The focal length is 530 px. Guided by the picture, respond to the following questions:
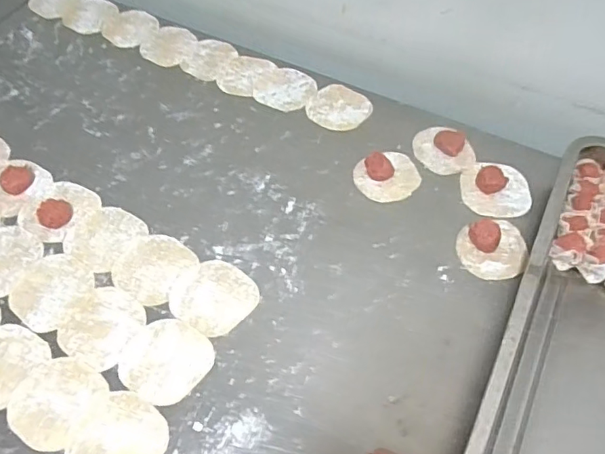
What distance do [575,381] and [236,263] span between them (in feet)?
1.171

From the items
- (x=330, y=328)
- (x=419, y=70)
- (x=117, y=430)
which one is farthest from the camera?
(x=419, y=70)

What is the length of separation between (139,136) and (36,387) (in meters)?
0.329

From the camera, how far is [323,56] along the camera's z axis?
2.540 feet

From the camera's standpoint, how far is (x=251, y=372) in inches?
20.20

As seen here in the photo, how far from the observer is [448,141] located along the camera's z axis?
67.1 cm

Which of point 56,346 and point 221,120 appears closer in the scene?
point 56,346

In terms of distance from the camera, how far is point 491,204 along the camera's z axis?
627mm

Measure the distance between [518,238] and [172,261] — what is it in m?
0.388

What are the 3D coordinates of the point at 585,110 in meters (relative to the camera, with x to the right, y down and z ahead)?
(0.351, -0.145, 0.660)

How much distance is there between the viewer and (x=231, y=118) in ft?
2.314

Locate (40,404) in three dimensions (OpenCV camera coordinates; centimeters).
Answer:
(-24.3, 16.6, 49.5)

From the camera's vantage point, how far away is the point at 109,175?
25.49 inches

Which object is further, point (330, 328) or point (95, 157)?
point (95, 157)

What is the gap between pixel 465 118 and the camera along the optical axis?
28.17 inches

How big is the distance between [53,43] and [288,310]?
1.817ft

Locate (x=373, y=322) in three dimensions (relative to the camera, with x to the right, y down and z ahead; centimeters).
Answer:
(7.3, 9.8, 54.7)

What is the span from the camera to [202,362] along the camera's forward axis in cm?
51.8

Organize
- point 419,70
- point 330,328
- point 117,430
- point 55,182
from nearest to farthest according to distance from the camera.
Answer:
1. point 117,430
2. point 330,328
3. point 55,182
4. point 419,70

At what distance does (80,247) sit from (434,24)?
520mm

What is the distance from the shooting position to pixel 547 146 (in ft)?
2.240

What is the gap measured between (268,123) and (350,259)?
228mm
